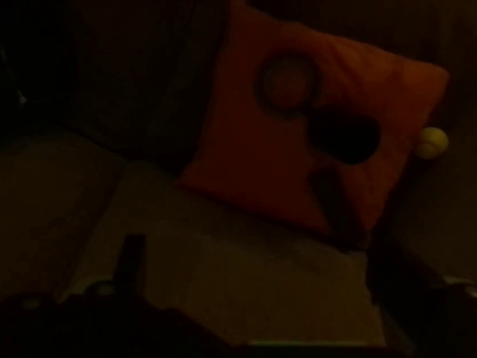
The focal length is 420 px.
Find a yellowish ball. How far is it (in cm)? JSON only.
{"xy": [433, 143], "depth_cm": 78.2}
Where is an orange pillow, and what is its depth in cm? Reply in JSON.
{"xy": [250, 148], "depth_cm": 80.9}
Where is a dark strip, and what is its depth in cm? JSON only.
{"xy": [336, 204], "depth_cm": 82.0}
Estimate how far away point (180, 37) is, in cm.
86.3
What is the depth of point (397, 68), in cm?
70.8
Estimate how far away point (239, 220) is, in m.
0.885
